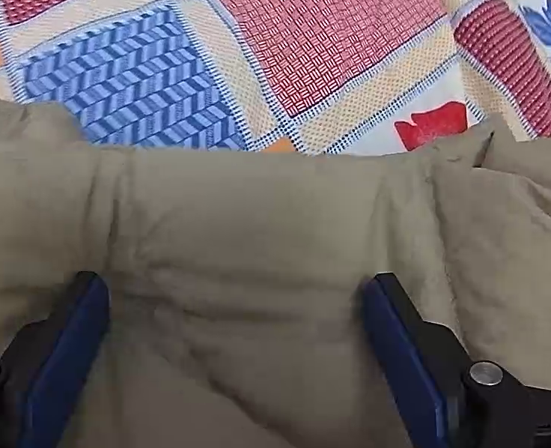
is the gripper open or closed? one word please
open

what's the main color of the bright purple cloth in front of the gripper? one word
khaki

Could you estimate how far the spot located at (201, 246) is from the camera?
4.6 inches

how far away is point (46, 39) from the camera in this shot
8.3 inches

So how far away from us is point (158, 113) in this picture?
8.5 inches

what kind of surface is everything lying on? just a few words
a colorful patchwork-patterned fabric

